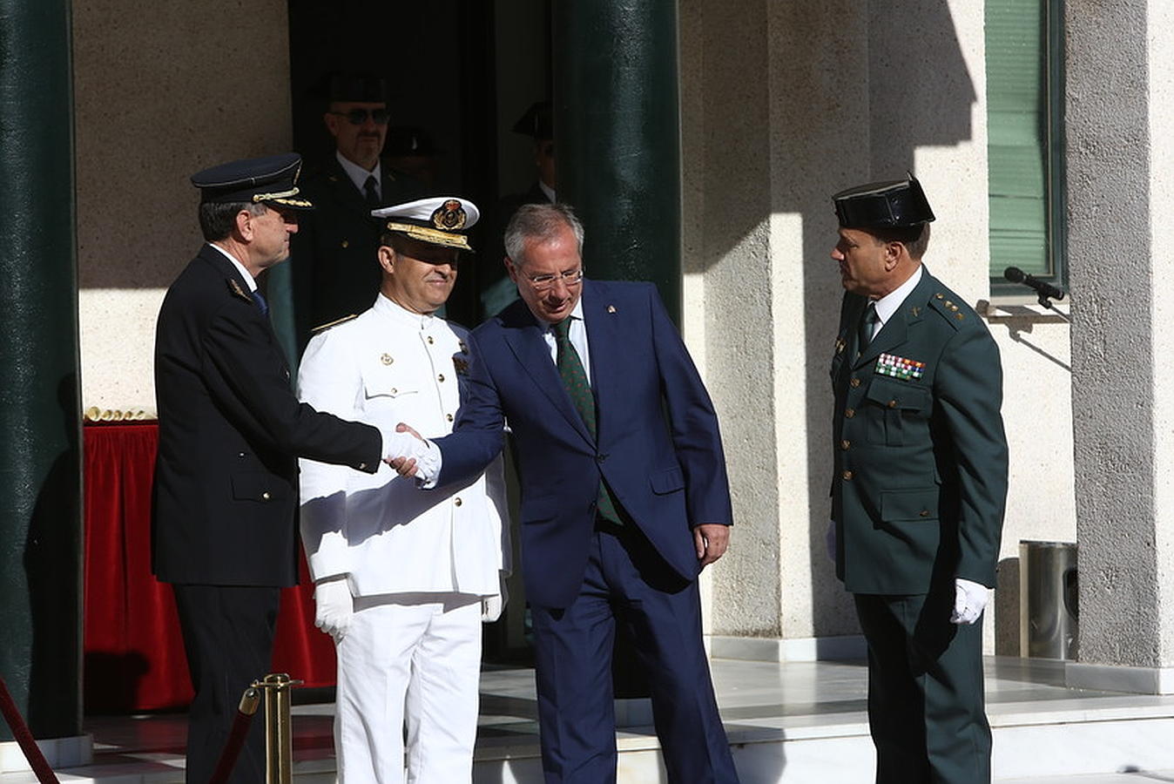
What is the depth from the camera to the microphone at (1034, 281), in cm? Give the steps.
Edges: (1004, 270), (1064, 296)
True size across the line of sight ≈ 34.7 cm
Apparent size = sqrt((1064 - 1004)^2 + (296 - 270)^2) = 65 px
Focal length ≈ 4210 px
Depth = focal length * true size / apparent size = 4210 * 34.7 / 65 = 2247.5 cm
